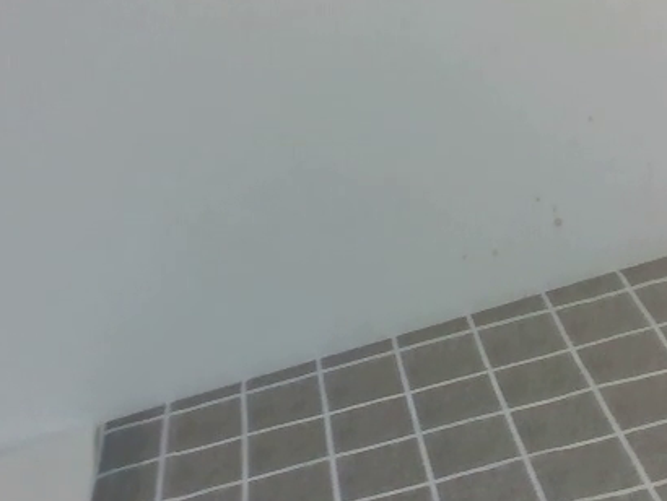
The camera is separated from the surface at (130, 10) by 19 inches.
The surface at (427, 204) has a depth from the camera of 23 inches.
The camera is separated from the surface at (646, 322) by 23 inches.
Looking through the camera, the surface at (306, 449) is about 22 inches away.
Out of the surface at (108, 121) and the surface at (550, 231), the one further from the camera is the surface at (550, 231).
